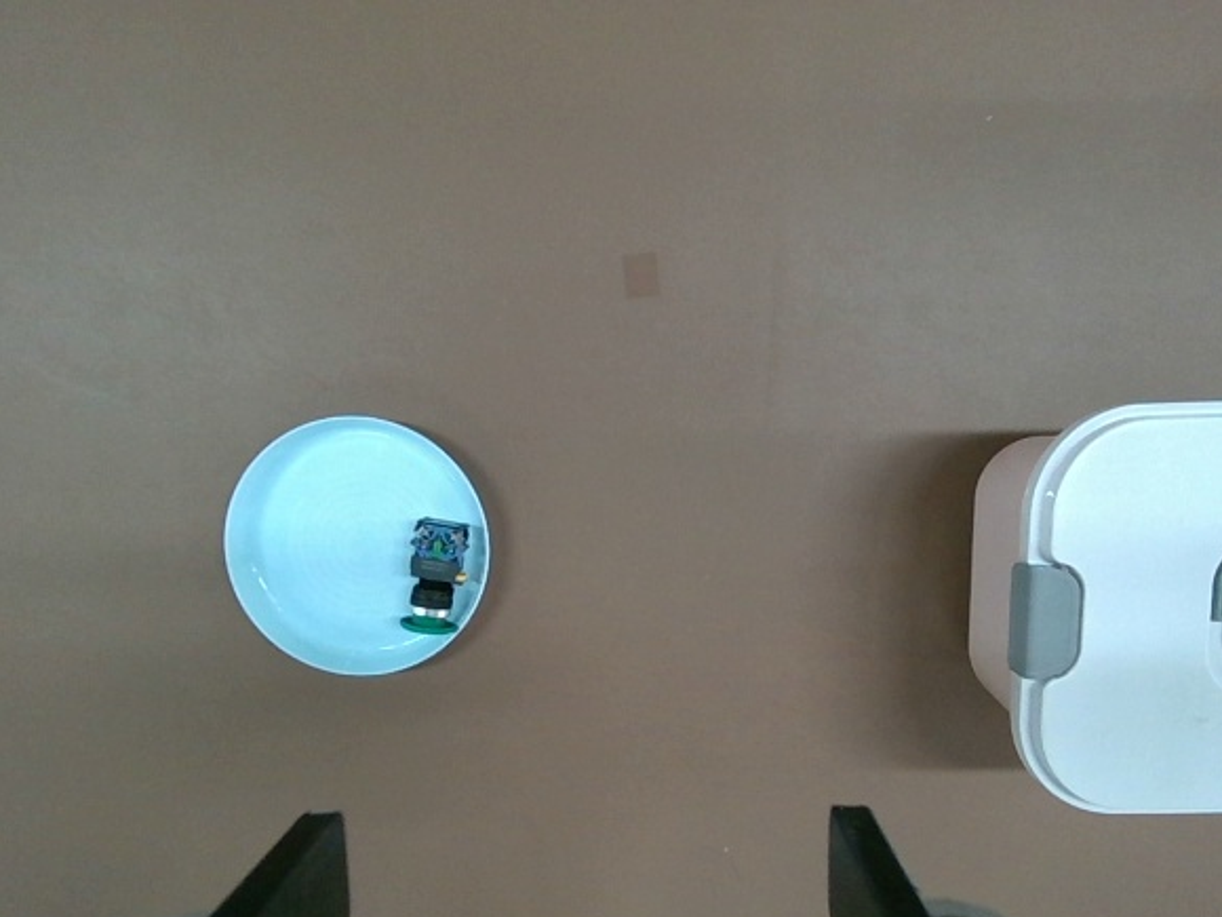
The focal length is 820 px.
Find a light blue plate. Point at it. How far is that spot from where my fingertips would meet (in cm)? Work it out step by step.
Where the fingertips would meet: pixel (594, 823), depth ≈ 16.4 cm
Light blue plate: pixel (327, 506), depth ≈ 57.8 cm
Ahead = object depth - fingertip depth = 57.8 - 16.4 = 41.4 cm
Right of the fingertips ≈ -21.5 cm
Down from the fingertips ≈ -6.8 cm
Total distance = √(ahead² + right² + down²) = √(41.4² + (-21.5)² + (-6.8)²) = 47.1 cm
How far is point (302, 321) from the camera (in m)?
0.563
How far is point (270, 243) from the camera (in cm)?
55.6
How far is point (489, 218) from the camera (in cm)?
55.8
